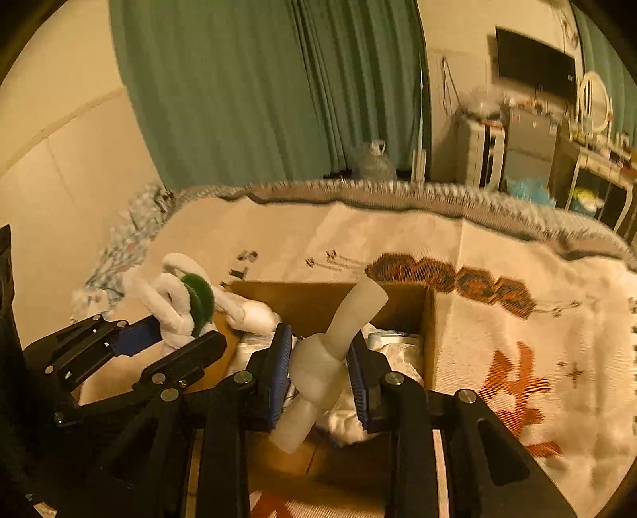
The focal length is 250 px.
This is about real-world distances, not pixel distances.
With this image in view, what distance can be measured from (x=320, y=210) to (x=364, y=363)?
41.2 centimetres

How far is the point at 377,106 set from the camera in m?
1.643

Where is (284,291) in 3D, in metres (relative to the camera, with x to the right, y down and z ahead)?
(-0.034, 0.025, 0.250)

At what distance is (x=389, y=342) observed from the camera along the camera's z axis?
0.196 meters

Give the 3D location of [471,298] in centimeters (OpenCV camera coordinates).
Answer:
(20.1, 4.1, 27.5)

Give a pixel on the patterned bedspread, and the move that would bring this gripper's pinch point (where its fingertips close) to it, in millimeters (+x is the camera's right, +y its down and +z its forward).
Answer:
(497, 259), offset (282, -49, 182)

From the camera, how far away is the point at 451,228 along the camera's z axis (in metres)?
0.369

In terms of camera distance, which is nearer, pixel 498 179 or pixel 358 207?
pixel 358 207

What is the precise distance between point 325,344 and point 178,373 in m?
0.074

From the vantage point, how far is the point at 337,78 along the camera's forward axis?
1.556 metres

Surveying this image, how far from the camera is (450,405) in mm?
66

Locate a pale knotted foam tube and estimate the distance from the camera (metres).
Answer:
[330, 359], 0.102 metres

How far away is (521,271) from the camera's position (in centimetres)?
28.5

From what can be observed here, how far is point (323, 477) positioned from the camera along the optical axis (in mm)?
181

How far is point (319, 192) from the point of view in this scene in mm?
513

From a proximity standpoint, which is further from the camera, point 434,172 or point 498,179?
point 434,172

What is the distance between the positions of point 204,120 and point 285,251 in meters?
0.908

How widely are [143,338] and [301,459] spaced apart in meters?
0.200

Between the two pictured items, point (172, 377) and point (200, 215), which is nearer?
point (172, 377)
